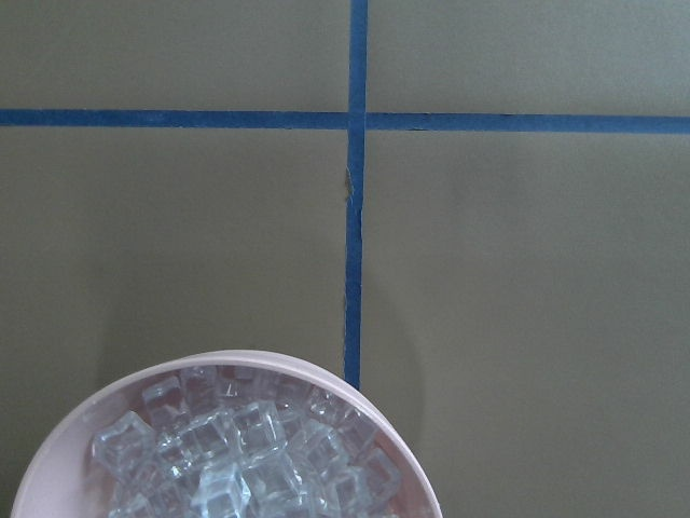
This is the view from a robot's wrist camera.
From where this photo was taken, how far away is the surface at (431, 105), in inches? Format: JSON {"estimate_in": 11.8}
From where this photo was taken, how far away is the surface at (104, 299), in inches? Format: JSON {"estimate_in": 12.3}
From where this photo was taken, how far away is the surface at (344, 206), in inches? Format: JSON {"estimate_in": 12.1}
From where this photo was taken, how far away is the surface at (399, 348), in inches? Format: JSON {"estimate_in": 12.4}
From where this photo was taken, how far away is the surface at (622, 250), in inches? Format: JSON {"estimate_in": 12.1}
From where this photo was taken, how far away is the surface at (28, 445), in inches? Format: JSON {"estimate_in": 12.7}
